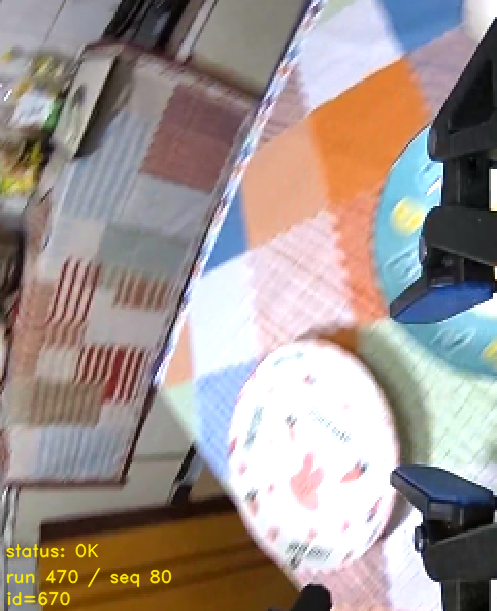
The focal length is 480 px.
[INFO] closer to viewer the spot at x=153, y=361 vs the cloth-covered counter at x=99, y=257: the cloth-covered counter at x=99, y=257
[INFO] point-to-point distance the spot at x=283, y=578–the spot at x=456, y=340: 1.6 ft
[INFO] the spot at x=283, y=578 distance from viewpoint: 2.1 ft
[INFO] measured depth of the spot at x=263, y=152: 1.8 ft
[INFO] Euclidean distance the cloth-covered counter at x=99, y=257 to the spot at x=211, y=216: 1.1 ft
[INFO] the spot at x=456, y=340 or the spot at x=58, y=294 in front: the spot at x=456, y=340
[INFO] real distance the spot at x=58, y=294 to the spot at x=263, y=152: 3.0 ft
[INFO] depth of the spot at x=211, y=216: 4.7 ft
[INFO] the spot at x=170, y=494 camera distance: 6.1 ft
